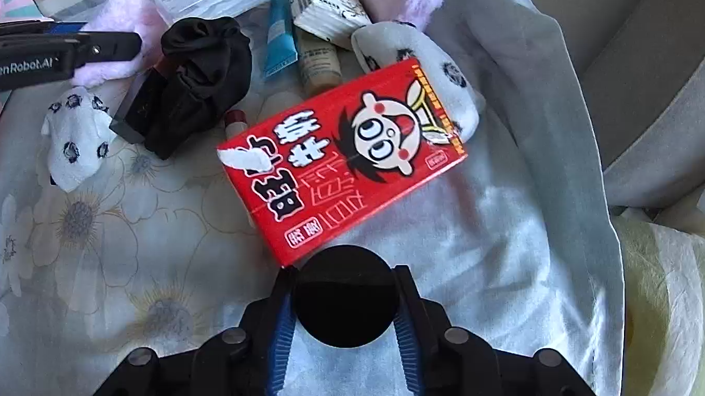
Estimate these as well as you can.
Question: If you stood beside the camera facing the same way as the lens, which side is the black fabric @ column 211, row 80 on, left or right?
Answer: Left.

Question: Suppose two grippers wait at opposite side edges of the image. Which one, left or right, has the longer reach to the black fabric @ column 211, row 80?
Answer: Right.

